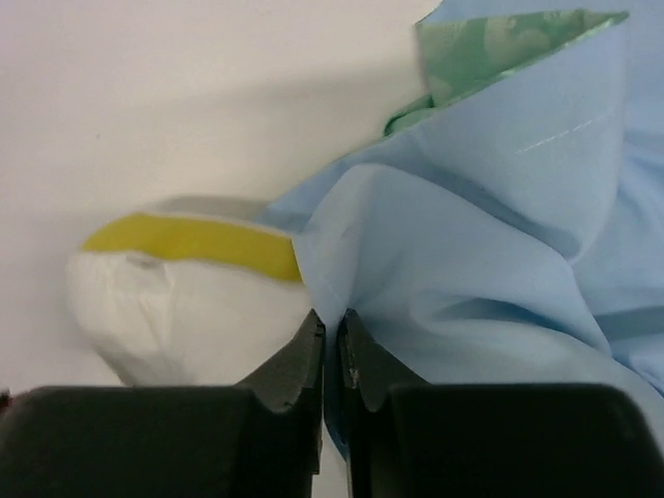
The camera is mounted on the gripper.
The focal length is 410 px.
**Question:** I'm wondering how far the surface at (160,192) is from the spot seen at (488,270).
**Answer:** ~255 mm

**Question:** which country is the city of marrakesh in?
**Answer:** marrakesh is in morocco.

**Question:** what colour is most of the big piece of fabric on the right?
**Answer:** light blue

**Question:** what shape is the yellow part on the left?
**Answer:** a long, narrow strip

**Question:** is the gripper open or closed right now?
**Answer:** it's closed, with its fingertips pinched together on some fabric.

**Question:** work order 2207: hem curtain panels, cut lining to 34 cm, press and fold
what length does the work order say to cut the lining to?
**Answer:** 34 cm

